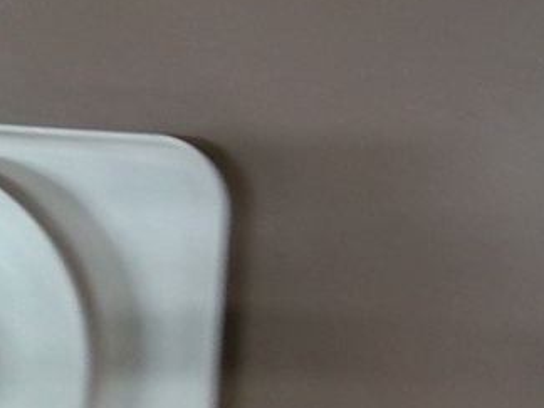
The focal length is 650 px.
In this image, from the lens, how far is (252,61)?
0.316 metres

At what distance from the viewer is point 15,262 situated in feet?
1.142

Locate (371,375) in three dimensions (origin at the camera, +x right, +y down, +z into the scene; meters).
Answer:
(0.049, 0.083, 0.310)

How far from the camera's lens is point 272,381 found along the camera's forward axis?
321 mm

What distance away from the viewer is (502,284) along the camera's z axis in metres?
0.293

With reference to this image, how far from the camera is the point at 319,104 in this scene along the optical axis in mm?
309

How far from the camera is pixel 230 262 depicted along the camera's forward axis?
1.061ft

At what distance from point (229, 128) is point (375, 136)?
0.233ft

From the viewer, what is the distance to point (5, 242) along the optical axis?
0.349 m

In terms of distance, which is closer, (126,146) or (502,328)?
(502,328)

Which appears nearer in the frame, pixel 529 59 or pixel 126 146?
pixel 529 59

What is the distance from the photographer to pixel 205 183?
1.051 ft

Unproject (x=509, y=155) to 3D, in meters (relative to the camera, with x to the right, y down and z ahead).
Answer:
(0.107, -0.022, 0.290)

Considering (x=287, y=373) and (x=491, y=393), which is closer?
(x=491, y=393)

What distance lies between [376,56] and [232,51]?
0.228ft

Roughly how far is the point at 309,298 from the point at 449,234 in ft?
0.240

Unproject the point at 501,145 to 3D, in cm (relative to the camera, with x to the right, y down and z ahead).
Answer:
(10.4, -2.6, 29.1)

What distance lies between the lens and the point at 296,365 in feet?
1.043

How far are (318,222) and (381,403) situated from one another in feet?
0.306

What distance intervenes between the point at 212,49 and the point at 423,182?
0.394 feet

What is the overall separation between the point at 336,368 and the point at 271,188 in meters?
0.093
